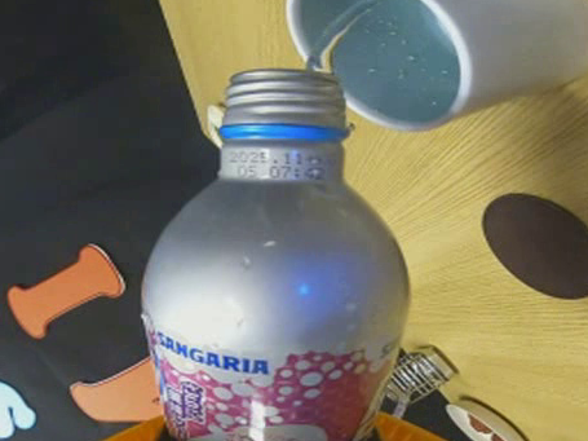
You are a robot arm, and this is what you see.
- Now find how far the spot at (42, 424) is from the dark brown round coaster at (543, 246). (in inches) Number only.
= 39.6
- Now find how far the spot at (18, 4) is from the spot at (504, 86). (in inches) Number only.
= 30.0
- Now find how far the spot at (574, 102) is from the spot at (43, 31). (in inches) Number only.
= 31.2
